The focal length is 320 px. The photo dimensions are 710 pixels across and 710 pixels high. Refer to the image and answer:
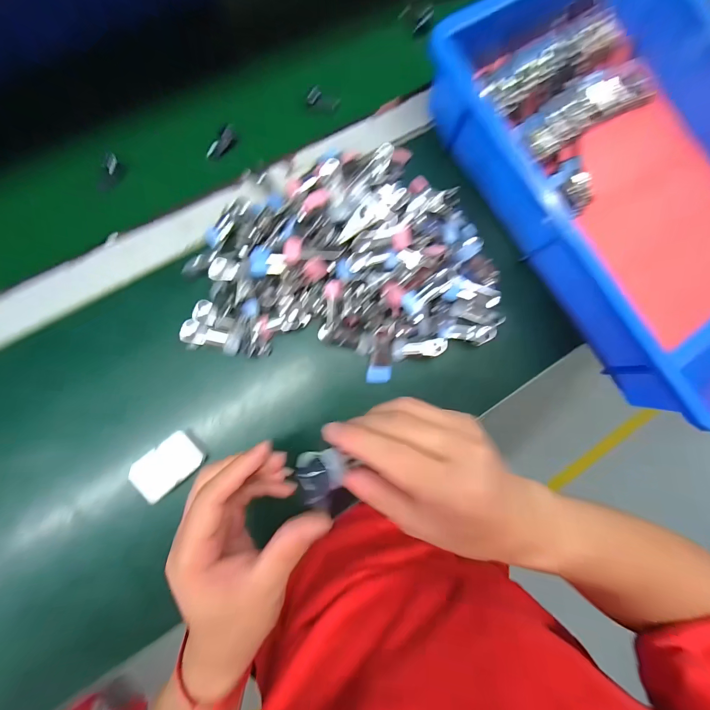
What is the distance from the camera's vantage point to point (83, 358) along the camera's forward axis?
0.381m

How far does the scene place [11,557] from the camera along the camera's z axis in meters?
0.497

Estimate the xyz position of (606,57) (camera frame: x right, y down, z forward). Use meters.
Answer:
(0.276, -0.327, 0.354)

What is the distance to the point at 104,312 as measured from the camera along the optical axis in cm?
34.5

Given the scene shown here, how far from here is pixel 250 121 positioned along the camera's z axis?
42.8cm

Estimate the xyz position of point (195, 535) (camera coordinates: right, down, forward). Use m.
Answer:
(-0.093, 0.105, 0.188)

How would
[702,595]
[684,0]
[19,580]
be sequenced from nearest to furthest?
[702,595] → [684,0] → [19,580]

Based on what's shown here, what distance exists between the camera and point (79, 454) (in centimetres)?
49.0

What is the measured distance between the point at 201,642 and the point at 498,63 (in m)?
0.568

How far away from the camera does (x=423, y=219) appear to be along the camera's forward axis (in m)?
0.311

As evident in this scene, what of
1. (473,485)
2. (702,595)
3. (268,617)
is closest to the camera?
(473,485)

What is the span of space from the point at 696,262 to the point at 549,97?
26.4cm

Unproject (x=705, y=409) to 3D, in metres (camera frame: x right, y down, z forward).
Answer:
(0.302, 0.047, 0.278)

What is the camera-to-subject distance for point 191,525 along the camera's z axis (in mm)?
189

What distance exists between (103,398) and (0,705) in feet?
1.732

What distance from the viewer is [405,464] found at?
7.08 inches

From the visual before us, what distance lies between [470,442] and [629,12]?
1.746 feet

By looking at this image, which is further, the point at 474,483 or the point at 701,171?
the point at 701,171

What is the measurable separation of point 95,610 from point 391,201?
854mm

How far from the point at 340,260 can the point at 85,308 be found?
0.259 m

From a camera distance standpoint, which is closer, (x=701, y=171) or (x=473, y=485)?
(x=473, y=485)

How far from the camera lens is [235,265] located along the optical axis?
310 mm

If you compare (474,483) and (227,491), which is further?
(227,491)
